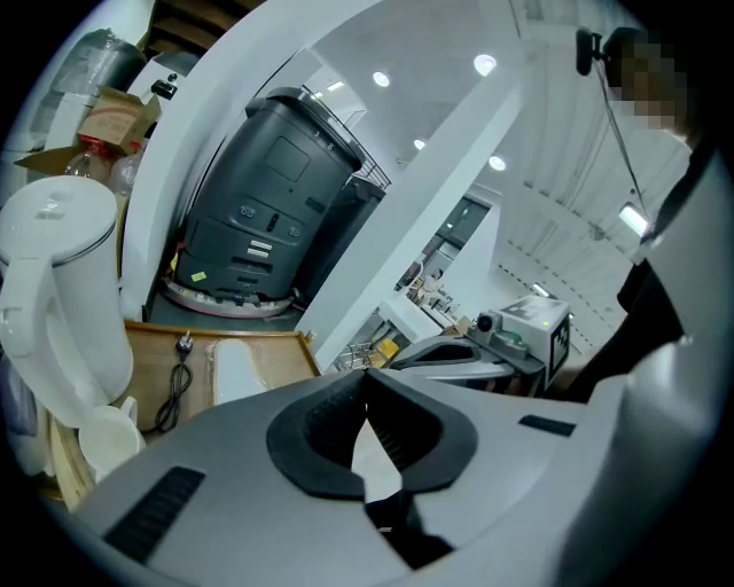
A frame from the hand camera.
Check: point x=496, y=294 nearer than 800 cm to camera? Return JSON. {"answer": true}
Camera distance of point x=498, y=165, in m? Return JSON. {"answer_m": 3.300}
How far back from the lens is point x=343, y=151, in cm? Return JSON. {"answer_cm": 65.2}
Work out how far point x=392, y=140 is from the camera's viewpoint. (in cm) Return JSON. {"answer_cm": 486.3}
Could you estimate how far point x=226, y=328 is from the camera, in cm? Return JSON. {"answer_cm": 67.7}
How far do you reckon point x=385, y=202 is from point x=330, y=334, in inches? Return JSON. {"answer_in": 27.6}
